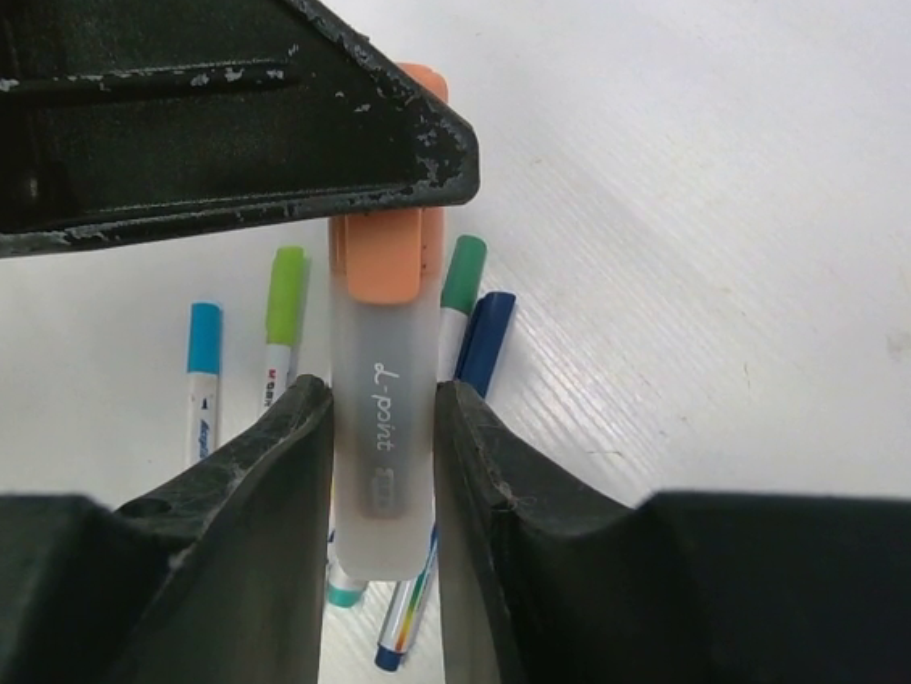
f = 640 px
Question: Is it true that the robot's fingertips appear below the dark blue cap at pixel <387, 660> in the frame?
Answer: No

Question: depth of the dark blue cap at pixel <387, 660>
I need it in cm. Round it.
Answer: 22

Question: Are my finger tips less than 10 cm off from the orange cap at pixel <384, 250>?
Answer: Yes

